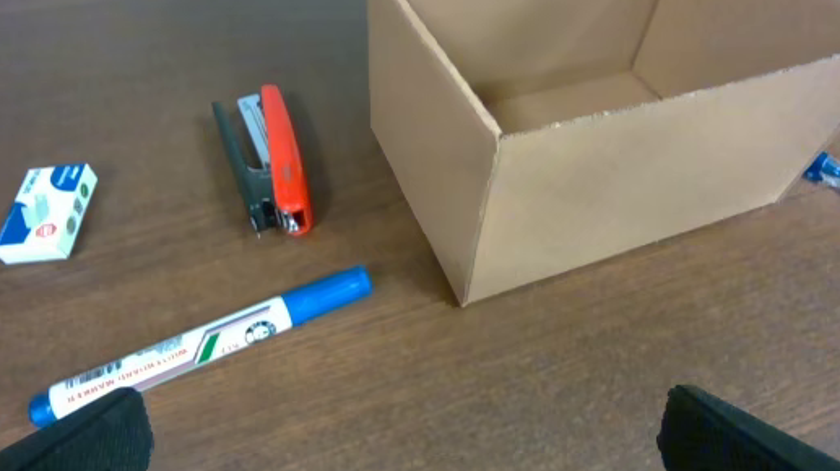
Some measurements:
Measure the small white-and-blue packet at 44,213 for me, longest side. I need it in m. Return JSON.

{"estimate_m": 0.054}

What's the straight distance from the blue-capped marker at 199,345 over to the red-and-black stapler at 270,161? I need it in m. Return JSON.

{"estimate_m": 0.100}

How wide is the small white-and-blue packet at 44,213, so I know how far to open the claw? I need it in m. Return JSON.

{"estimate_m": 0.035}

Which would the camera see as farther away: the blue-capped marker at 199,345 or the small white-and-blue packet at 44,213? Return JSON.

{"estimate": "small white-and-blue packet"}

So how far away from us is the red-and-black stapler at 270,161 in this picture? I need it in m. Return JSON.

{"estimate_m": 0.270}

